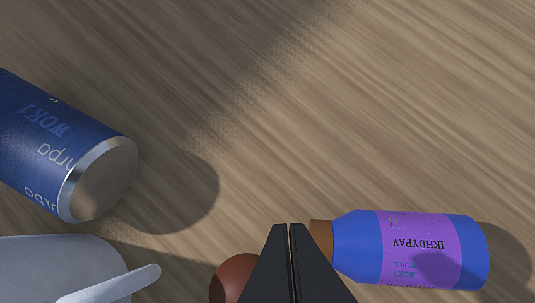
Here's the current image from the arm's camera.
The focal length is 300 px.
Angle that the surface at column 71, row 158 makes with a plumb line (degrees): 78 degrees
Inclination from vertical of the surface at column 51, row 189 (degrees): 66 degrees
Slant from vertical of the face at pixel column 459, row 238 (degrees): 67 degrees
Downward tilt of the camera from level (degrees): 78 degrees
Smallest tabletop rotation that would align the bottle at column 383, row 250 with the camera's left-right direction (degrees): 3 degrees
